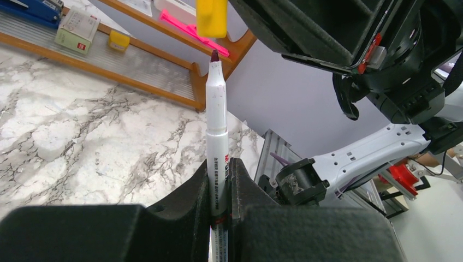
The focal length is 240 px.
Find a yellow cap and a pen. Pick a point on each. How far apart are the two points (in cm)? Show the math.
Yellow cap: pixel (216, 31), depth ≈ 8.2 cm
Pen: pixel (216, 88), depth ≈ 9.4 cm
Difference across the image ≈ 1.8 cm
Depth difference = 9.4 − 8.2 = 1.2 cm
Total distance = √(difference across the image² + depth difference²) = √(1.8² + 1.2²) = 2.2 cm
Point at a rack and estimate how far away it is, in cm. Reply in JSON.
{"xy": [145, 67], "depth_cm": 57.5}
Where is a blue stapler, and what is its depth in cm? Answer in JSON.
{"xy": [42, 11], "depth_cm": 44.1}
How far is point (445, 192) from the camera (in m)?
2.158
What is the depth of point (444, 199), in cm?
213.5
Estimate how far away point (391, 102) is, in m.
0.224
